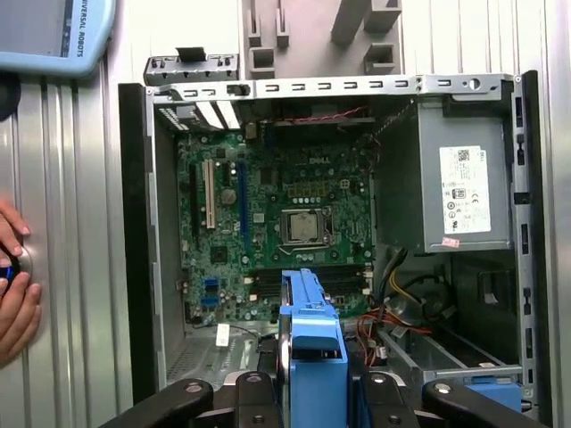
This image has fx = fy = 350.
Estimate the extra distance from the camera to point column 464, row 18 compared with point column 208, row 59.

13.3 centimetres

How far into the scene is point column 293, row 164, counting from the camera?

45.5 centimetres

Estimate depth: point column 15, row 287.

43.4 centimetres

Estimate the distance from the camera to point column 152, row 310.

29.7 centimetres

Checking: how far is point column 412, row 344 from my camera right now?

45.0 centimetres

Is point column 359, row 186 less than 19 centimetres away from where the picture was taken? Answer yes or no.

no

